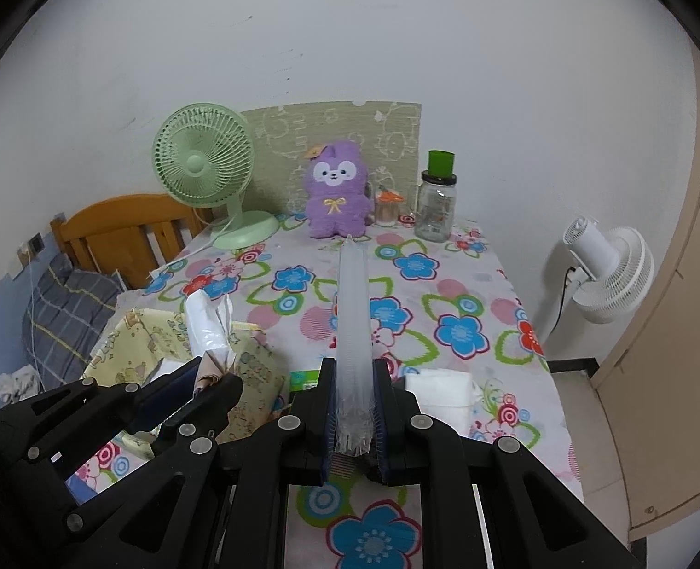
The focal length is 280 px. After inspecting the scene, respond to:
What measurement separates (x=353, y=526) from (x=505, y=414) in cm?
20.3

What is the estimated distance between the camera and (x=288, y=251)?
0.554 m

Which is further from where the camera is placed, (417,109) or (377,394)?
(417,109)

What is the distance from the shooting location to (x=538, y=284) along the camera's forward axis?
0.765 m

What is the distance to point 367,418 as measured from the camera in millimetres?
96

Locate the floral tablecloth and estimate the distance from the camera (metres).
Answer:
(447, 298), 0.428 metres

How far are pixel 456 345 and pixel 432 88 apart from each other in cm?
54.0

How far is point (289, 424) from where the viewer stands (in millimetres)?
74

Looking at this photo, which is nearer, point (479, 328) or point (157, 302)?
point (479, 328)

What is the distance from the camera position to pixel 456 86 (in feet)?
1.597

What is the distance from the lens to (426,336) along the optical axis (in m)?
0.366

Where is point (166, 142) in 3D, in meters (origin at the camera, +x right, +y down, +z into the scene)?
(-0.340, -0.269, 0.397)

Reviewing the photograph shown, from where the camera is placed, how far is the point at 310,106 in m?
0.553

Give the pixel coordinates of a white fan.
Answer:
[604,275]

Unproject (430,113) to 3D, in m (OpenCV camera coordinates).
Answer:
(0.180, -0.387, 0.538)

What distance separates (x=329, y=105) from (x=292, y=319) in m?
0.480

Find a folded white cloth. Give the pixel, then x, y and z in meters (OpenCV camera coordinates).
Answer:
[440,387], at (0.084, 0.095, 0.240)

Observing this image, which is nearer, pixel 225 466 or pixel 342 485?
pixel 225 466

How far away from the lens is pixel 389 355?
343 mm

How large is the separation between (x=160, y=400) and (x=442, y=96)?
0.689 meters
